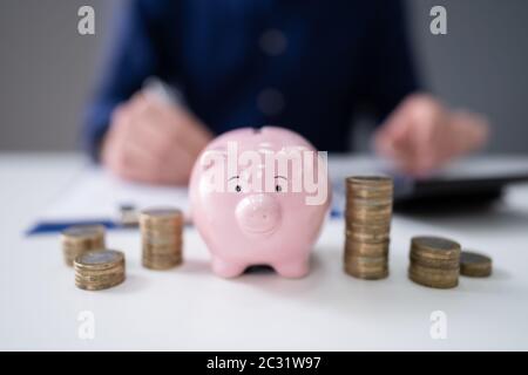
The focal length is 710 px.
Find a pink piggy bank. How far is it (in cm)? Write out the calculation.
Position in the image: (259, 200)
Edges: (258, 264), (262, 128)
Apparent size = √((262 − 258)² + (264 − 128)²) = 136 px
Actual size ≈ 6.6 cm
Depth = focal length × actual size / apparent size = 710 × 6.6 / 136 = 34.5 cm
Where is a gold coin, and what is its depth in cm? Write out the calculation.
Position in the image: (434, 261)
Edges: (410, 259), (459, 265)
Apparent size = √((459 − 410)² + (265 − 259)²) = 49 px
Actual size ≈ 2.4 cm
Depth = focal length × actual size / apparent size = 710 × 2.4 / 49 = 34.8 cm
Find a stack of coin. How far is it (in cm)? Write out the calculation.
Position in the image: (367, 226)
Edges: (366, 279), (370, 176)
Apparent size = √((370 − 366)² + (279 − 176)²) = 103 px
Actual size ≈ 5.2 cm
Depth = focal length × actual size / apparent size = 710 × 5.2 / 103 = 35.8 cm
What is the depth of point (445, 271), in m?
0.350
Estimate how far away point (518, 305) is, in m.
0.335
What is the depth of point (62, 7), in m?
0.452
